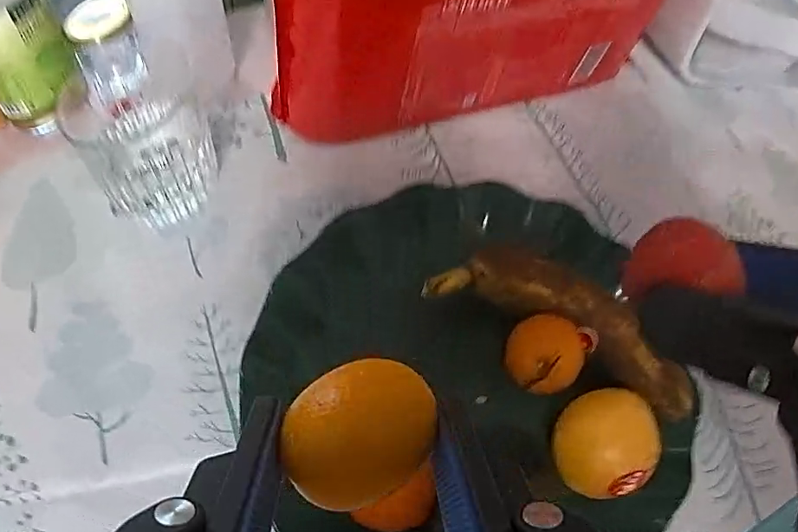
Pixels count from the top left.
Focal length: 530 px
Suppose the wrist-camera picture is spun 180 degrees. Of the red package at pixel column 441, row 7 or the small rough red fruit at pixel column 682, row 253, which ends up closer to the image's top?
Answer:
the small rough red fruit
If I tell a helper to swap the red package at pixel column 441, row 7 with the small rough red fruit at pixel column 682, row 253, in which direction would they carry the red package at pixel column 441, row 7 across the image, right or left?
Answer:
right
When the small rough red fruit at pixel column 682, row 253 is dragged toward the photo's centre, which side of it trails, right or left?
Answer:
right
Is it correct to say that the yellow fruit at pixel column 354, row 437 sits farther from the camera than the red package at pixel column 441, row 7?
Answer:
no
